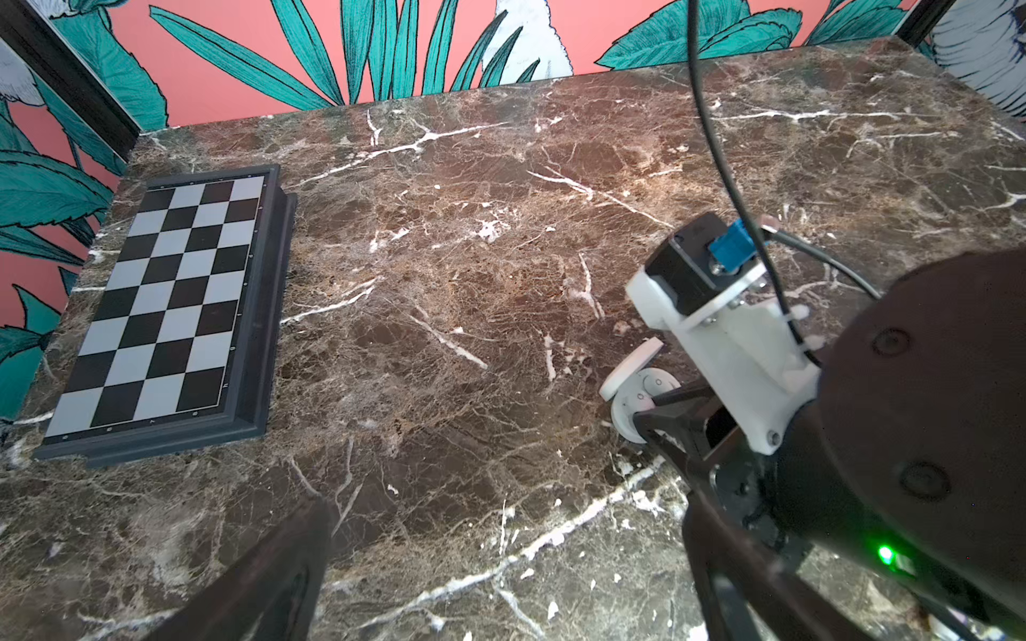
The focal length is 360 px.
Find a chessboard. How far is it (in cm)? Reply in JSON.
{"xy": [169, 381], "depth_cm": 25.8}
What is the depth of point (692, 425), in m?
0.17
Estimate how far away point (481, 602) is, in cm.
22.7
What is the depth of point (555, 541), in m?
0.24
